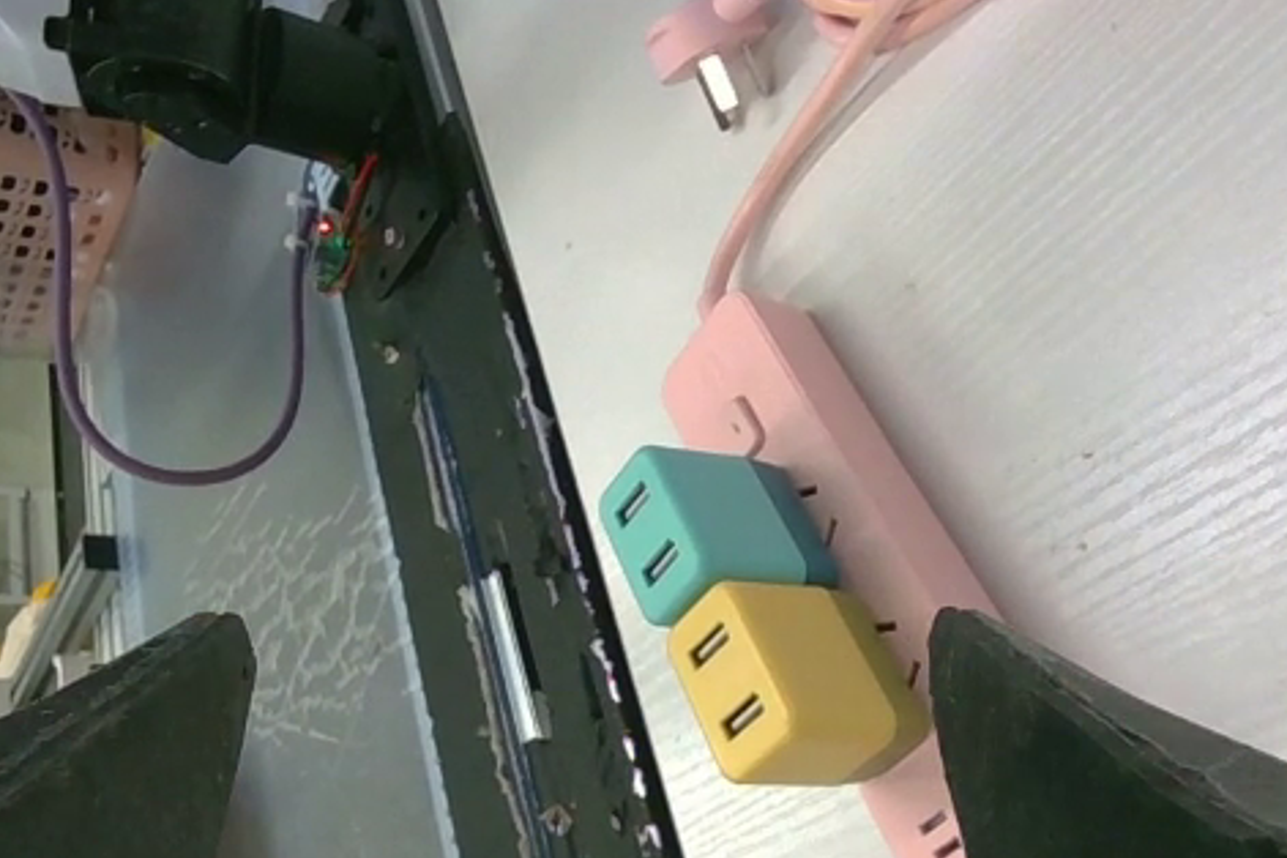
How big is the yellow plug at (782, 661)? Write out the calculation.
Physical size ≈ 4.8 cm
Edges: (743, 582), (843, 782)
Apparent size = √((843 - 743)² + (782 - 582)²) = 224 px
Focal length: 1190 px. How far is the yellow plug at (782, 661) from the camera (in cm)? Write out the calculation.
Distance from the camera = focal length · physical size / apparent size = 1190 · 4.8 / 224 = 25.5 cm
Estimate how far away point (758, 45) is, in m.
0.37
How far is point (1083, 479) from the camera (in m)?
0.27
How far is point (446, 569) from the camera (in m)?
0.49
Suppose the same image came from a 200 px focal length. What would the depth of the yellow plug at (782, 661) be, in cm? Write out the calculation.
Distance from the camera = focal length · physical size / apparent size = 200 · 4.8 / 224 = 4.3 cm
